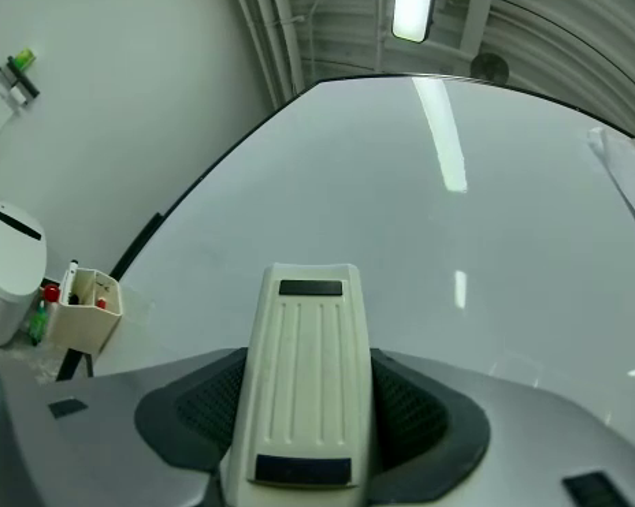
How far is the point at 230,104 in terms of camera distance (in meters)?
1.568

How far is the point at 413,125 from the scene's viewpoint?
265mm

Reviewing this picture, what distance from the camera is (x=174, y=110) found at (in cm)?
120.5

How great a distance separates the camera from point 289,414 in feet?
0.215

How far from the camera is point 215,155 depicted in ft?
5.826

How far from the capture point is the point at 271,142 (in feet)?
1.236

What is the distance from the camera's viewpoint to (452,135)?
22.9 centimetres

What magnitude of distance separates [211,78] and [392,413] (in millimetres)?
2121

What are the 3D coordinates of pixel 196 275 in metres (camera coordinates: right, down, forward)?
(-0.162, 0.030, 0.252)

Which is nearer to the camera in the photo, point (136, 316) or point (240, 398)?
point (240, 398)

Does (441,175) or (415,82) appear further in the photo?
(415,82)

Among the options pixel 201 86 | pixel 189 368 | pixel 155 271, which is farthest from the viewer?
pixel 201 86

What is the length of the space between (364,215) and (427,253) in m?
0.074

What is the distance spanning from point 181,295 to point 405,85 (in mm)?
569

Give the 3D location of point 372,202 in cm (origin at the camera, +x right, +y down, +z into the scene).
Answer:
(5.9, -5.4, 21.4)

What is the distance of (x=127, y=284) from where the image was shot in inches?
12.36

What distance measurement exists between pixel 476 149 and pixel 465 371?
0.807ft

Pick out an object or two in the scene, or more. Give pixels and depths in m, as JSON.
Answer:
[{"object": "eraser", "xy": [307, 350], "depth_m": 0.081}, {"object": "whiteboard", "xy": [459, 226], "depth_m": 0.168}]
